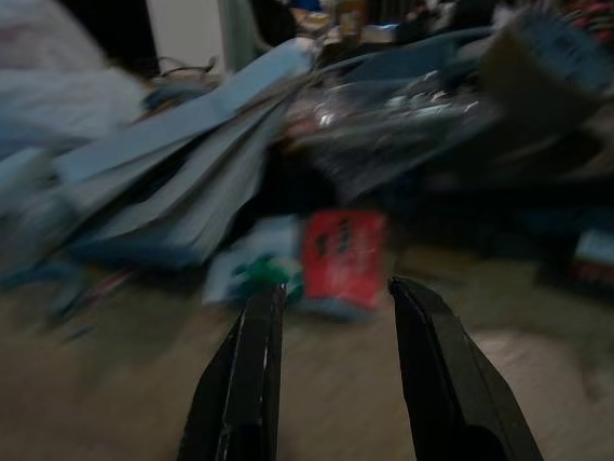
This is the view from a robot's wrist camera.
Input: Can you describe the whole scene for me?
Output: A dark gripper with two fingers points at a dim, blurry, cluttered surface. Ahead of it are a red packet-like item and a white one with a green patch, with stacked pale blue and grey sheets to the left. Clear plastic wrapping and a roll of tape sit among the clutter further back.
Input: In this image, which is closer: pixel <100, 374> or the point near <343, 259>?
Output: Pixel <100, 374> is closer to the camera.
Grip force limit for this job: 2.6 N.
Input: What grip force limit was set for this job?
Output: The grip force limit is 2.6 N.
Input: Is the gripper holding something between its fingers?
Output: No, the gap is empty.
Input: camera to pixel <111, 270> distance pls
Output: Its depth is about 23.3 cm.
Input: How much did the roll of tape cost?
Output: Can't tell from a photo.
